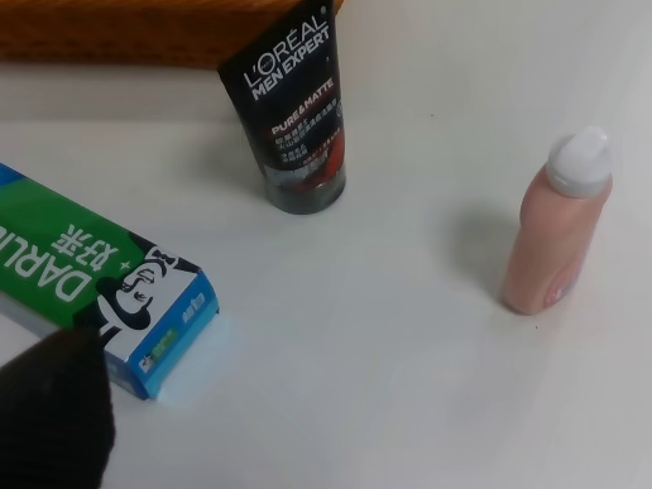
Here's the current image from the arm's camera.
From the lens, the toothpaste is about thirty-six centimetres away.
Measured at the fingertips, my distance to the dark tube is twenty-seven centimetres.
Aligning the TCP with the toothpaste requires a shift to the left.
